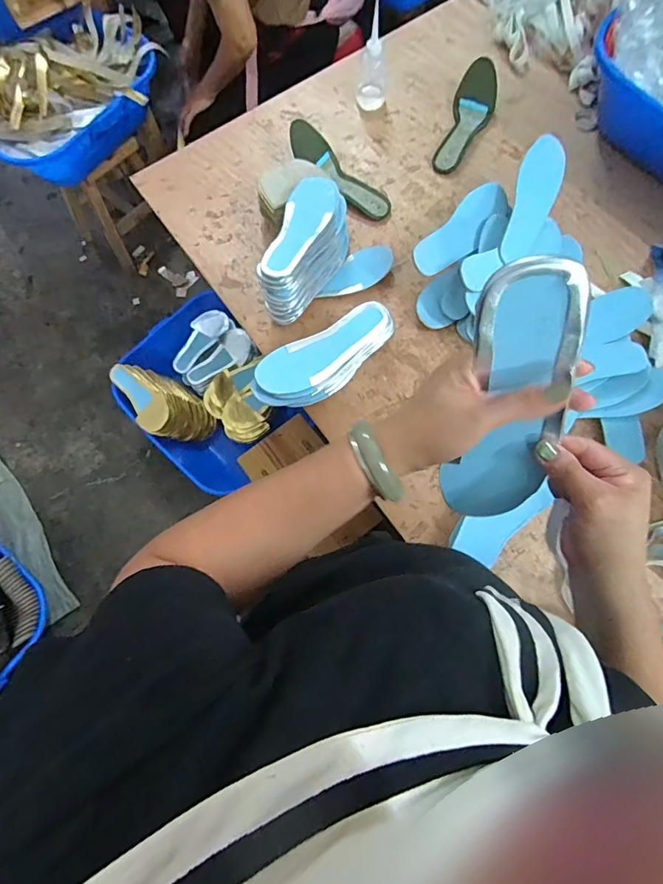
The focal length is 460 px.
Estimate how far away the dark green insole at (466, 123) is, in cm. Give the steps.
Endpoints: (489, 58), (448, 174)
Physical size ≈ 26.3 cm
Size in pixels = √((489 − 448)² + (174 − 58)²) = 123 px
Depth = focal length × physical size ÷ size in pixels = 460 × 26.3 ÷ 123 = 98.4 cm
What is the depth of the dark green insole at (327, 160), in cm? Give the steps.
Endpoints: (289, 127), (385, 219)
Physical size ≈ 27.2 cm
Size in pixels = √((385 − 289)² + (219 − 127)²) = 133 px
Depth = focal length × physical size ÷ size in pixels = 460 × 27.2 ÷ 133 = 94.1 cm
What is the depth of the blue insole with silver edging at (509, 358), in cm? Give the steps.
Endpoints: (545, 256), (488, 517)
Physical size ≈ 19.7 cm
Size in pixels = √((545 − 488)² + (517 − 256)²) = 267 px
Depth = focal length × physical size ÷ size in pixels = 460 × 19.7 ÷ 267 = 33.9 cm
